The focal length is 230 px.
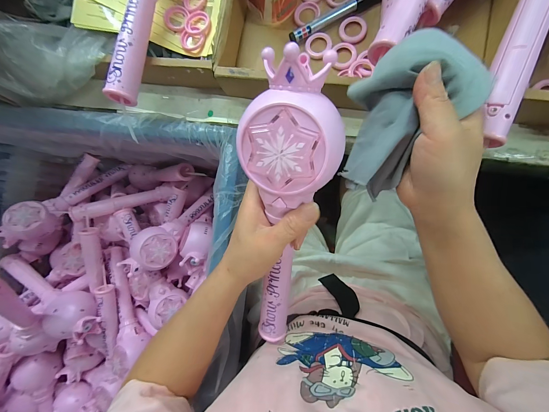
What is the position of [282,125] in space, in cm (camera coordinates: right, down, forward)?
(0.5, -5.6, 16.0)

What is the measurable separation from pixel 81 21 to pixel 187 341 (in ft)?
1.461

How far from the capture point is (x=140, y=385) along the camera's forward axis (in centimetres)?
24.4

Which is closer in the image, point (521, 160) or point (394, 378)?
point (394, 378)

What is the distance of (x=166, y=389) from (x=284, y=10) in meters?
0.507

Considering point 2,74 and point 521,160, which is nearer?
point 521,160

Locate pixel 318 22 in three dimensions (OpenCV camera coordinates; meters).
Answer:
(0.062, -0.255, 0.322)

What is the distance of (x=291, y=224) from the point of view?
197 mm

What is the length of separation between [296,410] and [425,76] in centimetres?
29.4

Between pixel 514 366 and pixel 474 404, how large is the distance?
0.056 meters

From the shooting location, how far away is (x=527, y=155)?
0.947 ft

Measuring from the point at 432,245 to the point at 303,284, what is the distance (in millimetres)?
273

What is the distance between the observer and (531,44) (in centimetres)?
21.2

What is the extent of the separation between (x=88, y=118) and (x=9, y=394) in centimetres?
69.5

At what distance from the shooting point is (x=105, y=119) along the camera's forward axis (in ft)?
1.115

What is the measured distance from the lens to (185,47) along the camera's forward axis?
337 mm

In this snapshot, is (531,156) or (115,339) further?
(115,339)

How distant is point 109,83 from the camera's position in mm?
279

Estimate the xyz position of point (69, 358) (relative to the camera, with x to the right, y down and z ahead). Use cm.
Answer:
(-46.1, 34.4, 52.1)

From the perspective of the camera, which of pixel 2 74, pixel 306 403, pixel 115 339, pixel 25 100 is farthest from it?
pixel 115 339

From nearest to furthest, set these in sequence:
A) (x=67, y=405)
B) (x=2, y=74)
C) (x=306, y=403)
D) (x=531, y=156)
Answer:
(x=306, y=403) → (x=531, y=156) → (x=2, y=74) → (x=67, y=405)

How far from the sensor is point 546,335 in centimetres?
22.2

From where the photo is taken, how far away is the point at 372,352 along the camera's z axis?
24.7cm
